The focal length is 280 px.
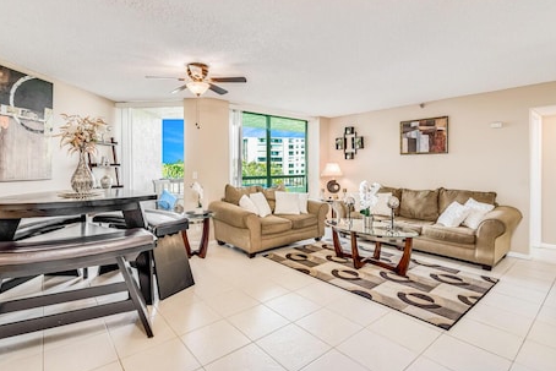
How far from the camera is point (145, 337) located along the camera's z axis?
214 cm

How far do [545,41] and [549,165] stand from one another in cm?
285

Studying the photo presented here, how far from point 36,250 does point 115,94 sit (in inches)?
133

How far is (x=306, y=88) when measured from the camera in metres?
4.17

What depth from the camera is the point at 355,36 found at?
2.44 m

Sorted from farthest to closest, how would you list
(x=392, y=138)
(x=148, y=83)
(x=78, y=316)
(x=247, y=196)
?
1. (x=392, y=138)
2. (x=247, y=196)
3. (x=148, y=83)
4. (x=78, y=316)

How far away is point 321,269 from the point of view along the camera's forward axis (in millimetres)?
3517

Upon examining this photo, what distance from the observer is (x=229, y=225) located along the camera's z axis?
13.8 ft

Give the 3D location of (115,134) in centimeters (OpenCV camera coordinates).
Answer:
(-293, -94, 482)

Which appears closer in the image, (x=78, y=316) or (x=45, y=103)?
(x=78, y=316)

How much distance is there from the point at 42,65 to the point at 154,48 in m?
1.53

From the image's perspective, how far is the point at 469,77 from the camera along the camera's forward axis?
3.70 meters

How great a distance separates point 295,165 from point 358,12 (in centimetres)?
468

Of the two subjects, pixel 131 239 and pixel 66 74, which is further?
pixel 66 74

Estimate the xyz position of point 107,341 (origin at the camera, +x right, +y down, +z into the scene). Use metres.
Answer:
(-1.27, 1.13, 2.09)

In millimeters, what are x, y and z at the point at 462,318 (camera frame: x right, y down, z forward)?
(1510, 1089, 2528)

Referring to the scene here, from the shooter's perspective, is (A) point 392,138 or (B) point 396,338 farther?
(A) point 392,138

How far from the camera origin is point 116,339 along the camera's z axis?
82.8 inches

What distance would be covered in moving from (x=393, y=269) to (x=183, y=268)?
2.42 meters

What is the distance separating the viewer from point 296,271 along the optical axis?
137 inches

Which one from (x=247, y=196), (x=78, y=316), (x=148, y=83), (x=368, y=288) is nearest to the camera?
(x=78, y=316)

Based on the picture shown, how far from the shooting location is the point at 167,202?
172 inches

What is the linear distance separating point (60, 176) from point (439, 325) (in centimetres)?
460
